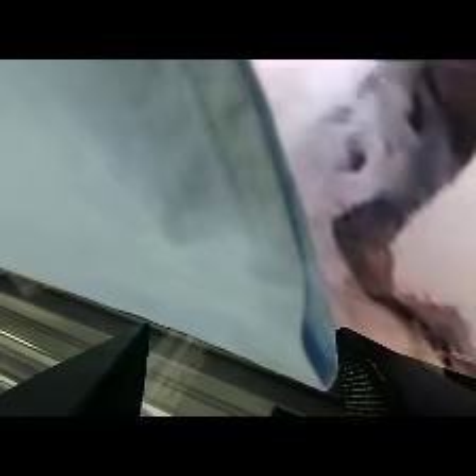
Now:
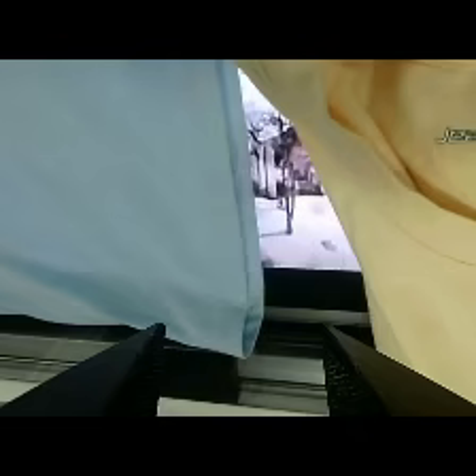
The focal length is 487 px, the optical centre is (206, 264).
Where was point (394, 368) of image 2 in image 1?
on the gripper
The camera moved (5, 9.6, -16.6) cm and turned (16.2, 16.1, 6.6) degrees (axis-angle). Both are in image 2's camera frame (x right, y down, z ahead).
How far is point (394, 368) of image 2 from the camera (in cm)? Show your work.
Same point in image 1: it moves with the camera, so can't triangulate
Depth ≈ 12.6 cm
